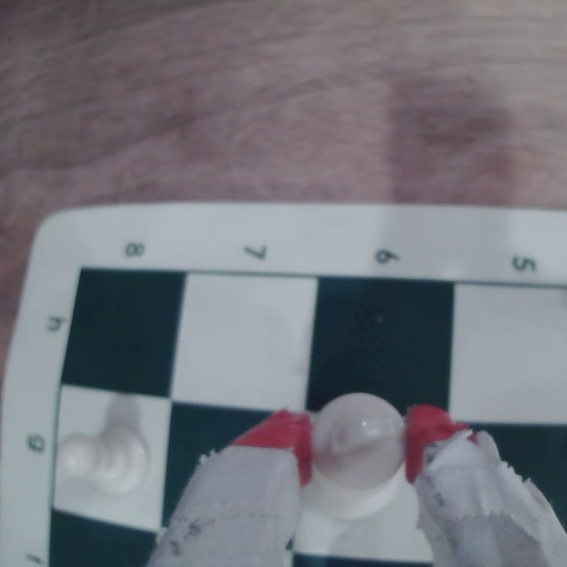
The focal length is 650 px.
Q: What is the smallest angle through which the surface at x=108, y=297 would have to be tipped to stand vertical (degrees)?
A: 89 deg
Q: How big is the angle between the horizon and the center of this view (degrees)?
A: 69 deg
